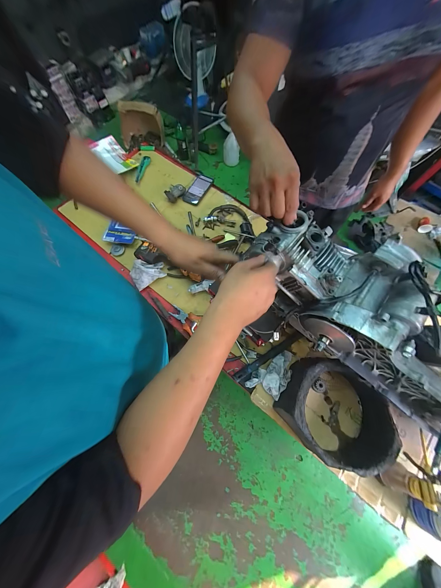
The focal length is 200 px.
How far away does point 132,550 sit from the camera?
0.982 meters

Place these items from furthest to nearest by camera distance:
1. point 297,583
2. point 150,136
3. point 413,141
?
point 150,136 → point 297,583 → point 413,141

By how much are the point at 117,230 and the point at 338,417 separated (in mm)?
1047

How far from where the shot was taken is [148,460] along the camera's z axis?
212 millimetres

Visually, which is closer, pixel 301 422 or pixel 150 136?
pixel 301 422

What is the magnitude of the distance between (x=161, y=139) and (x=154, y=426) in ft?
8.586

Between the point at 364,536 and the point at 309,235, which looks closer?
the point at 309,235

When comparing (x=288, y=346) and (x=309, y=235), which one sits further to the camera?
(x=288, y=346)

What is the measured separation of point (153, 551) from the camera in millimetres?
998

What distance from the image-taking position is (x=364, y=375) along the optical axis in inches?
18.82

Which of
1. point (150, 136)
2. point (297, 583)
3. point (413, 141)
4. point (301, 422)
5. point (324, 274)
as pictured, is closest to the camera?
point (324, 274)

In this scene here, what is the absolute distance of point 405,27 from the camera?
37.3cm

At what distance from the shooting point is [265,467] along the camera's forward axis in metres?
1.135

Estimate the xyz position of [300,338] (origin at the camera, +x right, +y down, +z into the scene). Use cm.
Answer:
(27.4, 15.1, 68.3)

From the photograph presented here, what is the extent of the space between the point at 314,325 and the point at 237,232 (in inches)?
20.63

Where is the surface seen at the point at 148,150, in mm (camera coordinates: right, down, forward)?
(-369, -733, 1014)

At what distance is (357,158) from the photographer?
0.546m

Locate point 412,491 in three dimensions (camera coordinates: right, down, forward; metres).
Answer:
(0.456, 0.468, 0.472)

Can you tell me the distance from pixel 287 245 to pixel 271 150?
16.0 cm

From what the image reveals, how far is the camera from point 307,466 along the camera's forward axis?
112.3 cm

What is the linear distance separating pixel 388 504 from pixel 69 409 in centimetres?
84.5

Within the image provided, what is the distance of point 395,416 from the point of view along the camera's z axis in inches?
24.69

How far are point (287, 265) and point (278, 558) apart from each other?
152.1 cm
